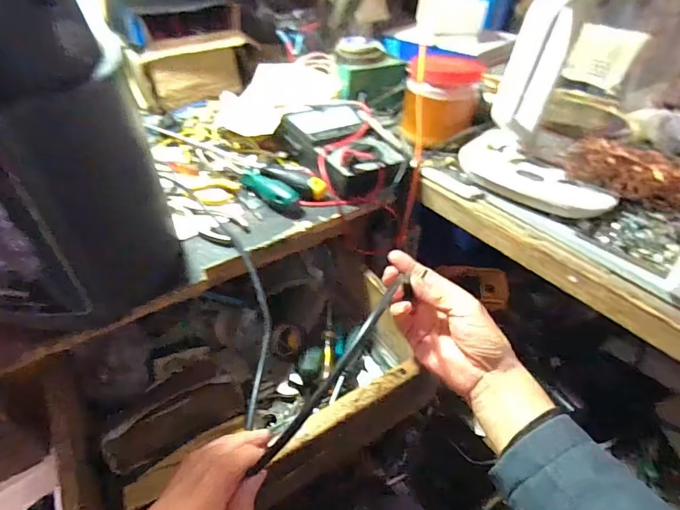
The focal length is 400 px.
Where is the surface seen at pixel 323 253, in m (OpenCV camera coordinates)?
(-0.027, -0.003, 0.579)

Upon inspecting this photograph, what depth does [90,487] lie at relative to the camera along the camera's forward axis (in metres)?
0.36

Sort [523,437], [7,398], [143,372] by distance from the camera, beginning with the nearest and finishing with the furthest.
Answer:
[523,437], [7,398], [143,372]

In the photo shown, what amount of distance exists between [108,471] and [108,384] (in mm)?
101

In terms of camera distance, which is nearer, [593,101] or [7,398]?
[7,398]

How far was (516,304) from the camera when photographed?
83.4cm

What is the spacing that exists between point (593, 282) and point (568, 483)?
0.19 metres

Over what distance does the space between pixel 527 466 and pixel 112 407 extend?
0.42 metres

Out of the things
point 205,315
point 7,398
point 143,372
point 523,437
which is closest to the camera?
point 523,437

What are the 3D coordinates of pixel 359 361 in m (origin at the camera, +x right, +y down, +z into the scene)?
(0.023, 0.137, 0.523)

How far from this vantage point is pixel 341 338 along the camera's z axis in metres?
0.53

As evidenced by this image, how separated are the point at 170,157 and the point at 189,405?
1.123ft

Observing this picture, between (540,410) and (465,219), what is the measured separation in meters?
0.23

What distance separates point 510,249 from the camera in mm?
477

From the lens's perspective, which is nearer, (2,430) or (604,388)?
(2,430)

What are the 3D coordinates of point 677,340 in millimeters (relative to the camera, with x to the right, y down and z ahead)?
(286, 73, 382)

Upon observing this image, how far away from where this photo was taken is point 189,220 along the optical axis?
46.2 centimetres

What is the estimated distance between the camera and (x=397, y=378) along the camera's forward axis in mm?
425

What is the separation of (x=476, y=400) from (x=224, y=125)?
48.6 centimetres

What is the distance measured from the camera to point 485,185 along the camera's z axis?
0.50m

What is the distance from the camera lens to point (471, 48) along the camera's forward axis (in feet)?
2.39

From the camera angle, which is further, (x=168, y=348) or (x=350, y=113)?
(x=350, y=113)

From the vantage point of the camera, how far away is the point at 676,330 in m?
0.38
